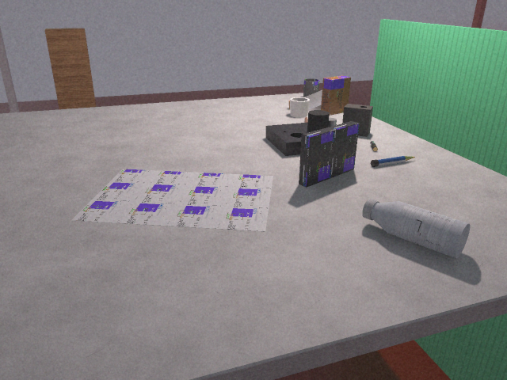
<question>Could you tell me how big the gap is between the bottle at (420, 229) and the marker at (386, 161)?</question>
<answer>Approximately 22.2 centimeters.</answer>
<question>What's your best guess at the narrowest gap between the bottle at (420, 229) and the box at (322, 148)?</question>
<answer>Approximately 14.4 centimeters.</answer>
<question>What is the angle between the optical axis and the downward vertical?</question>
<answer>Approximately 65 deg.</answer>
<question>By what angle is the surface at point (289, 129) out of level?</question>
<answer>Approximately 1 deg.</answer>
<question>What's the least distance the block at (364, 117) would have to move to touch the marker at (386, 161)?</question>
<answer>Approximately 16.5 centimeters.</answer>
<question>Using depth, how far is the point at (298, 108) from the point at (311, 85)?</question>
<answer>Approximately 22.3 centimeters.</answer>
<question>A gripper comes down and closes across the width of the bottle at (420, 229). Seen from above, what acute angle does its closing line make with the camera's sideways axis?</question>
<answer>Approximately 48 deg.</answer>
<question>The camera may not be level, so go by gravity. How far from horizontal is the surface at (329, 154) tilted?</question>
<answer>Approximately 90 deg.</answer>
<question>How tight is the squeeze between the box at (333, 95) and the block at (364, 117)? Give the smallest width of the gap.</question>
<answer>Approximately 13.6 centimeters.</answer>
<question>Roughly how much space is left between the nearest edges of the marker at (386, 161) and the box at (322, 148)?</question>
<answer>Approximately 4.2 centimeters.</answer>
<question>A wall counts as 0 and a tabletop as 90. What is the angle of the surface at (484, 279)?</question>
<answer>Approximately 90 deg.</answer>
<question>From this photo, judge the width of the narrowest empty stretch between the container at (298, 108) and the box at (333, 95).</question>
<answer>Approximately 4.4 centimeters.</answer>
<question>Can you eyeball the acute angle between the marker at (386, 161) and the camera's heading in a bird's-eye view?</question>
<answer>Approximately 68 deg.</answer>
